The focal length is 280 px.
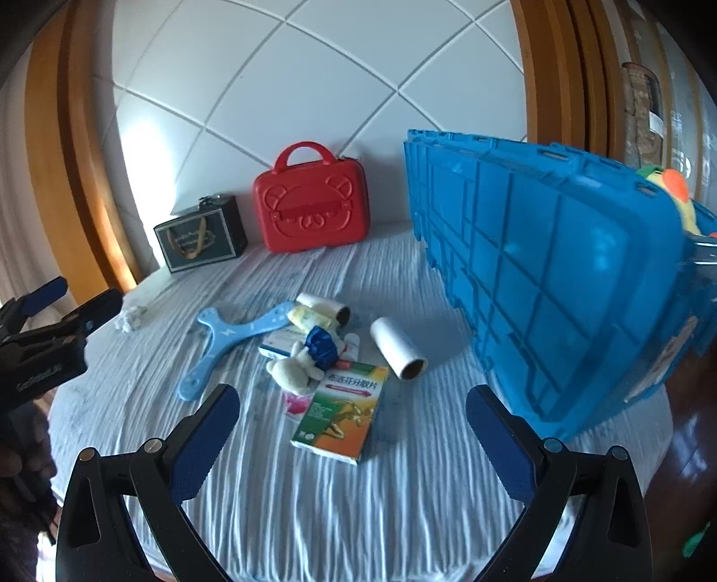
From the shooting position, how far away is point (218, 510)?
23.4 cm

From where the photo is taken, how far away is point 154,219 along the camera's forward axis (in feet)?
2.607

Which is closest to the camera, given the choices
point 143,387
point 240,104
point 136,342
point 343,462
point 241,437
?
point 343,462

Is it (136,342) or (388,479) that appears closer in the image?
(388,479)

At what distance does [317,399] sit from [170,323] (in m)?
0.459

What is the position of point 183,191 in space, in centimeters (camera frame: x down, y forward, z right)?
(-39.3, 75.8, -57.9)

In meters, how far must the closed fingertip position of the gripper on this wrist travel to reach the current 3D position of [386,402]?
0.247

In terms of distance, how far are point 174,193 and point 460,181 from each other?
0.916 metres

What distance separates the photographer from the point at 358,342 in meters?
0.437

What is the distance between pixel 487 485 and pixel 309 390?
0.862ft

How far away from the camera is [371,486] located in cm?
26.1

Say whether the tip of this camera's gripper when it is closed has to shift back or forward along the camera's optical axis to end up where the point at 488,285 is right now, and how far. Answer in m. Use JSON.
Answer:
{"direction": "forward", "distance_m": 0.118}

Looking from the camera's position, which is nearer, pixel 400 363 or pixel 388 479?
pixel 388 479

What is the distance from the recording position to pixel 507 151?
0.601 ft

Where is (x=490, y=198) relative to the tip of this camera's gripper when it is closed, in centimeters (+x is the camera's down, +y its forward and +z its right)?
(-13.3, 8.2, 12.2)

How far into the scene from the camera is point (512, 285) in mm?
201

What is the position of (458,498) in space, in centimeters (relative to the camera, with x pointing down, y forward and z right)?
(21.0, 23.2, 11.5)

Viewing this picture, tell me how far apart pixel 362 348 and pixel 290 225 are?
0.418 metres

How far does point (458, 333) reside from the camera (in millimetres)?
441

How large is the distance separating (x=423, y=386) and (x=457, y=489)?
158mm

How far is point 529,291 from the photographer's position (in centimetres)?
17.8

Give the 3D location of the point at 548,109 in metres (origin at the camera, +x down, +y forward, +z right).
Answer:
(-0.628, 0.541, 0.626)

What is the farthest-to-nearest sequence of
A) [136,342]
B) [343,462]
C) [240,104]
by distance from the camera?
[240,104]
[136,342]
[343,462]

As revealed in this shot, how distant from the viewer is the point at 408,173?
1.730 ft

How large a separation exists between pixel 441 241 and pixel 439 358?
17.5cm

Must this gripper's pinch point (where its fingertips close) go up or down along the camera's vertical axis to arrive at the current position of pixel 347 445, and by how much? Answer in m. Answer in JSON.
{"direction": "down", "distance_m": 0.123}

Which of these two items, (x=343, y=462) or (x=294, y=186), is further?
(x=294, y=186)
